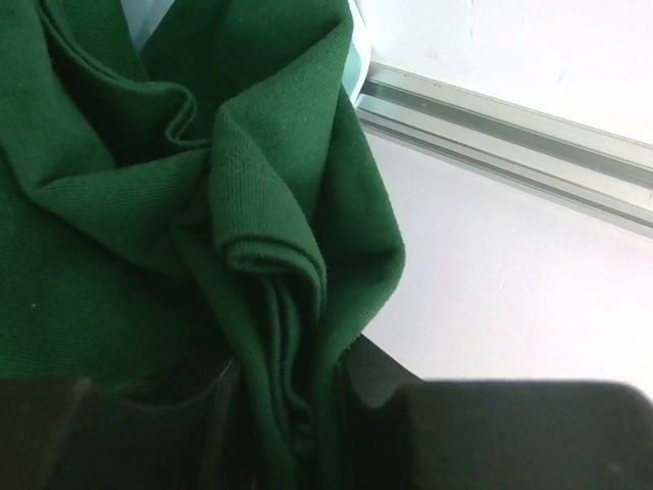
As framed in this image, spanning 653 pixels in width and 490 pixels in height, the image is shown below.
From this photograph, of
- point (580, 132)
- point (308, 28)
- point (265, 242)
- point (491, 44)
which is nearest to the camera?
point (265, 242)

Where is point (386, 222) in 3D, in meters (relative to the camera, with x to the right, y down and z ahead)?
(0.018, -0.007, 0.132)

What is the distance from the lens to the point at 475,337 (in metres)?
0.23

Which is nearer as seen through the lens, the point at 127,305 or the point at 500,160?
the point at 127,305

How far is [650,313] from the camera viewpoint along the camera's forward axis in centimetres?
20.8

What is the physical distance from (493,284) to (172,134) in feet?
0.57

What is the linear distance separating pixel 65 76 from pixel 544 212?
220 millimetres

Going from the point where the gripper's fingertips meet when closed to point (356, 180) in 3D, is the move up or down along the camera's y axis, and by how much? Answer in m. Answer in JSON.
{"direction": "up", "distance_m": 0.039}

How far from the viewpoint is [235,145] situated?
11.5 cm

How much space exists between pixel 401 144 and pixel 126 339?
186 mm

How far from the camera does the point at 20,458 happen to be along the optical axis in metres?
0.03

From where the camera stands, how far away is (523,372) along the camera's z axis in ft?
0.72

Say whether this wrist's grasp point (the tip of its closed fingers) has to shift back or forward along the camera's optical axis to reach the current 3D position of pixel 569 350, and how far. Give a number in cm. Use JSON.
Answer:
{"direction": "forward", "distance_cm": 6.6}

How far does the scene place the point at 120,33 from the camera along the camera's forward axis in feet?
0.49

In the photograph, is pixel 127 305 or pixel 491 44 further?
pixel 491 44

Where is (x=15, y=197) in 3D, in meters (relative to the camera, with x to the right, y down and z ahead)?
(-0.089, -0.014, 0.122)

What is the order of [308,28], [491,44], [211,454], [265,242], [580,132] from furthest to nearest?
[580,132]
[491,44]
[308,28]
[265,242]
[211,454]

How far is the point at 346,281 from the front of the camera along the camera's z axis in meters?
0.12

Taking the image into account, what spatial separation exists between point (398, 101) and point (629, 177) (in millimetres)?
121

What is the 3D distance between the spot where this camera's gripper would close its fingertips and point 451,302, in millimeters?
117

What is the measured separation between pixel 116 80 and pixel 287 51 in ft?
0.19

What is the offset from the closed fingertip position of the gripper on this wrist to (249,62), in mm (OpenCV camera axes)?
(-18, -84, 7)

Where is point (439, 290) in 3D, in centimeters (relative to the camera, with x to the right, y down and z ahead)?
(6.1, 2.5, 24.0)

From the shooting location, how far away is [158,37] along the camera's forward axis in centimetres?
16.2

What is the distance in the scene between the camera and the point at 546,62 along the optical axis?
184mm

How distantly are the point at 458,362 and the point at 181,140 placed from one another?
17.4 cm

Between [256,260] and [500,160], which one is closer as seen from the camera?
[256,260]
